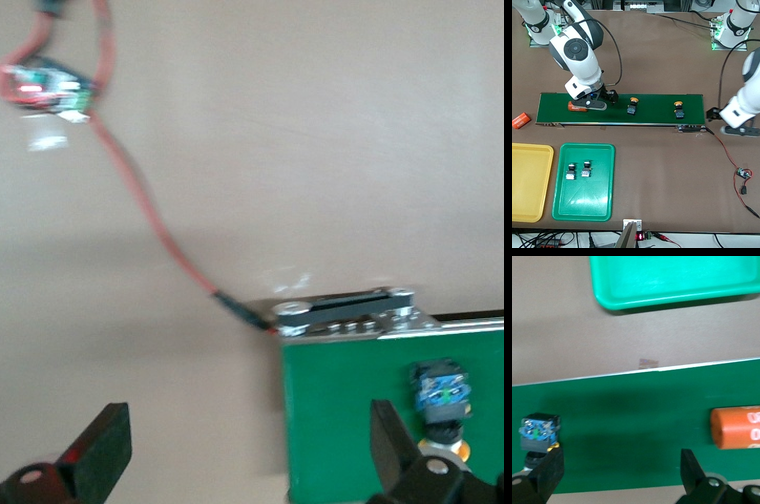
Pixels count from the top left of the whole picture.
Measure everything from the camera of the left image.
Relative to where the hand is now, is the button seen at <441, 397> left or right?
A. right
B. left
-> A
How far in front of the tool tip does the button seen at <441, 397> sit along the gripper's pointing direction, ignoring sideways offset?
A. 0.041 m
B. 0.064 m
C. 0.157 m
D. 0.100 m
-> C
